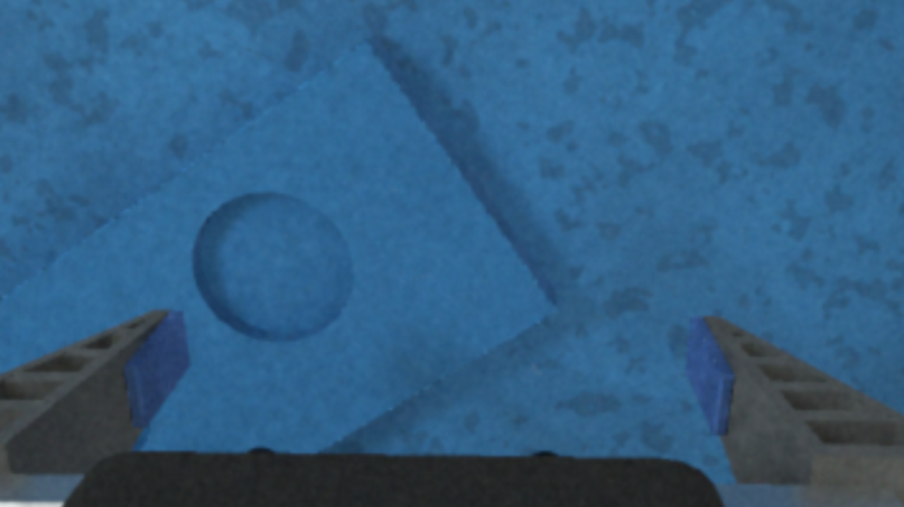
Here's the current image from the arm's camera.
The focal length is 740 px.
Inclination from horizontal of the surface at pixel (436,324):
0°
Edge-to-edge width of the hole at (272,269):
4.0 cm
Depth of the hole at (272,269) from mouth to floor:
0.5 cm
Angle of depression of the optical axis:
68°
